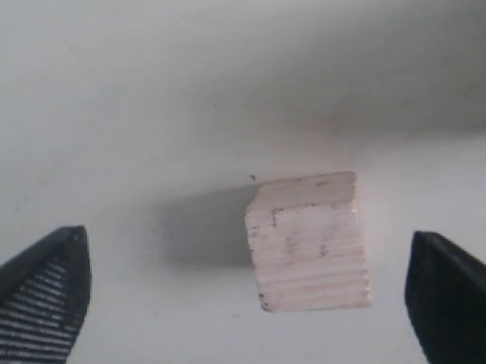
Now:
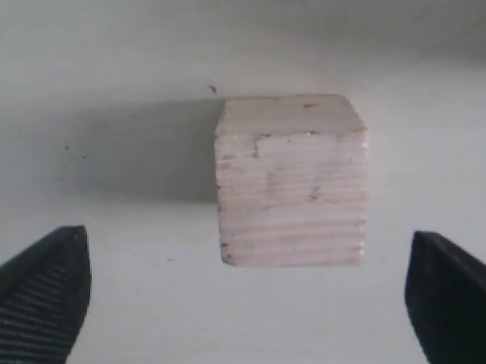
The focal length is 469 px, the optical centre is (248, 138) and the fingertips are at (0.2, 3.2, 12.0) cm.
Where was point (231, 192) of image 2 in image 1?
[260, 254]
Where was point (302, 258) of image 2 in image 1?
[323, 303]
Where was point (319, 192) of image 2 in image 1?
[326, 249]
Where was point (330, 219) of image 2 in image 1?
[339, 270]
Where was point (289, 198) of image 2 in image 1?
[305, 255]
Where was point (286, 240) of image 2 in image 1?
[308, 289]
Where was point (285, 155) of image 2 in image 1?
[296, 223]
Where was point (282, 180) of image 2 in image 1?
[297, 242]
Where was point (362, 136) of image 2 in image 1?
[350, 204]
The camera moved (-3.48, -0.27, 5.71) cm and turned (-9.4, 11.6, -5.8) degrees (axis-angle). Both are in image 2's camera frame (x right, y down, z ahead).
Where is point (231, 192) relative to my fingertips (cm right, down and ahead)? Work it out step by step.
In image 1: (260, 254)
Lens distortion: small
With the camera's turn undone = (260, 254) rotated by (9.4, -11.6, 5.8) degrees = (157, 172)
Parallax in x = 157 - 231 = -74 px
Pixels from centre = 157 - 248 = -91 px
Depth = (focal length * move right - pixels from centre * move ahead) / parallax = (469 * (-3.48) - (-91) * 5.71) / (-74) = (-1632.12 - (-519.61)) / (-74) = -1112.51 / (-74) = 15.0 cm
Right of the camera = (x - centre x) * depth / focal length = (231 - 248) * 15.0 / 469 = -0.5 cm
Down from the camera = (y - centre y) * depth / focal length = (192 - 138) * 15.0 / 469 = 1.7 cm
Offset = (right, down, depth) - fingertips = (-0.5, 1.7, 15.0) - (0.2, 3.2, 12.0) = (-0.7, -1.5, 3.0) cm
Would closing now pinch that exact spot? no
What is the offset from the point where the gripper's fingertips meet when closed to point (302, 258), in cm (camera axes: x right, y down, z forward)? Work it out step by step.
In image 1: (323, 303)
Lens distortion: small
With the camera's turn undone = (323, 303) rotated by (9.4, -11.6, 5.8) degrees = (214, 221)
Parallax in x = 214 - 302 = -88 px
Pixels from centre = 214 - 248 = -34 px
Depth = (focal length * move right - pixels from centre * move ahead) / parallax = (469 * (-3.48) - (-34) * 5.71) / (-88) = (-1632.12 - (-194.14)) / (-88) = -1437.98 / (-88) = 16.3 cm
Right of the camera = (x - centre x) * depth / focal length = (302 - 248) * 16.3 / 469 = 1.9 cm
Down from the camera = (y - centre y) * depth / focal length = (258 - 138) * 16.3 / 469 = 4.2 cm
Offset = (right, down, depth) - fingertips = (1.9, 4.2, 16.3) - (0.2, 3.2, 12.0) = (1.7, 1.0, 4.3) cm
Would closing now pinch that exact spot? no
